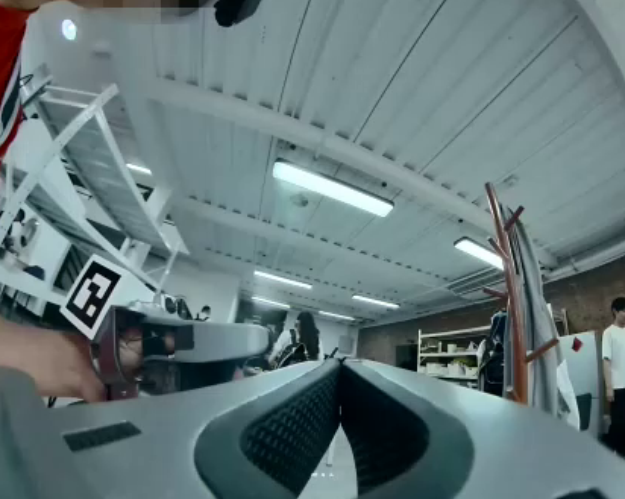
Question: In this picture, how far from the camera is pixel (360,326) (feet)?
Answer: 18.7

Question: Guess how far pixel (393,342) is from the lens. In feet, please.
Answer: 16.6

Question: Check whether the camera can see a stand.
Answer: Yes

